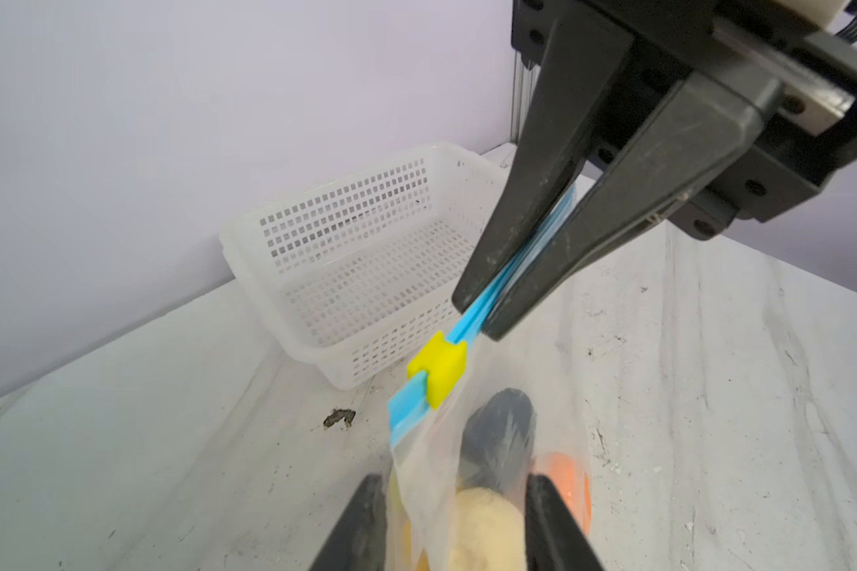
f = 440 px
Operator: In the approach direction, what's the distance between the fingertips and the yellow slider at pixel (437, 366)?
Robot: around 26 millimeters
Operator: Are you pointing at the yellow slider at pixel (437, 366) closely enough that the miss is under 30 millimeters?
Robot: yes
